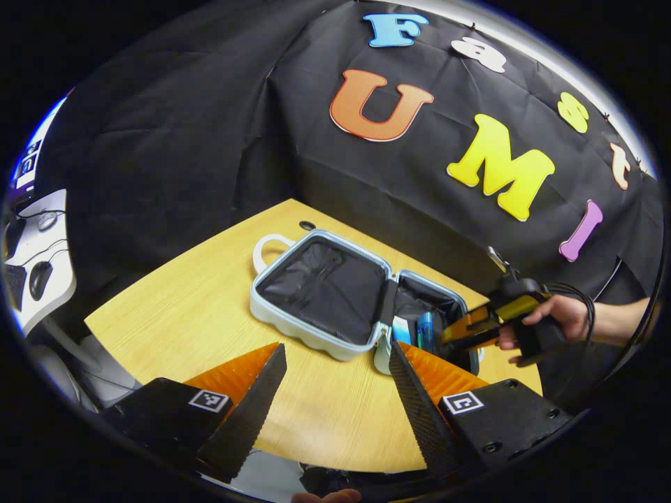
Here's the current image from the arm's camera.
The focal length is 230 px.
Input: please estimate depth for point <358, 309>
Use cm. Just the number.
Output: 37.6
Input: Point <423, 289> farther than point <409, 379> by? Use cm. Just the number.
Output: 43.9
Input: How far is point <352, 353> from me, looking through this camera? Use cm. Just the number.
Output: 29.4
